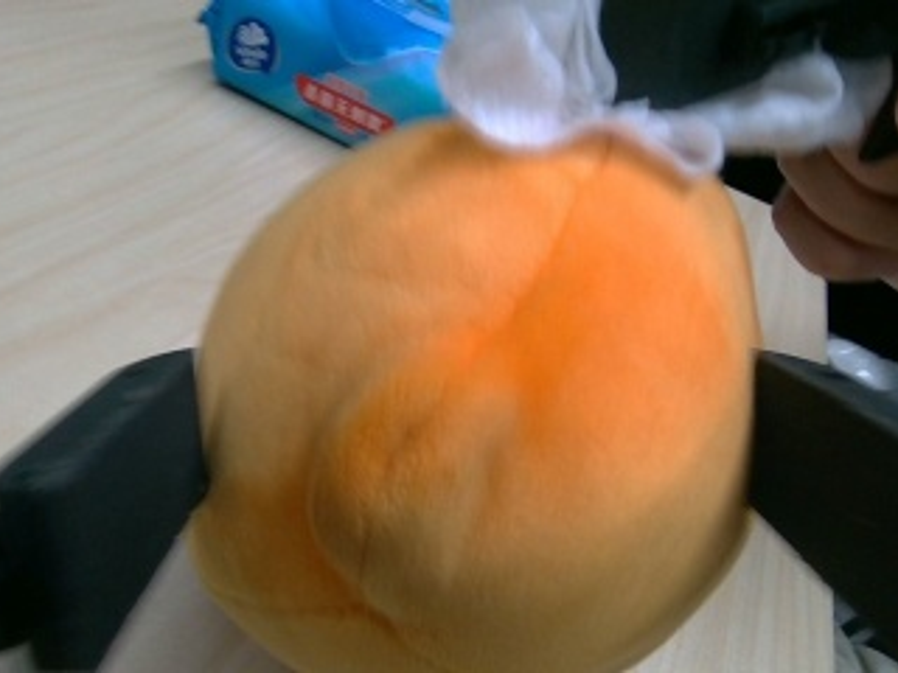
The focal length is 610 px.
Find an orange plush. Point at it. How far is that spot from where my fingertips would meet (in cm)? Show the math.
Where the fingertips would meet: pixel (467, 377), depth ≈ 11.4 cm
Orange plush: pixel (484, 329), depth ≈ 7.4 cm
Ahead = object depth − fingertip depth = 7.4 − 11.4 = -4.0 cm
Right of the fingertips ≈ -0.1 cm
Down from the fingertips ≈ -0.8 cm
Straight-line distance = √(ahead² + right² + down²) = √((-4.0)² + (-0.1)² + (-0.8)²) = 4.1 cm
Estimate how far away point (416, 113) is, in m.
0.299
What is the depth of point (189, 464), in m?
0.080
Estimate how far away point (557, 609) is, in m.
0.074
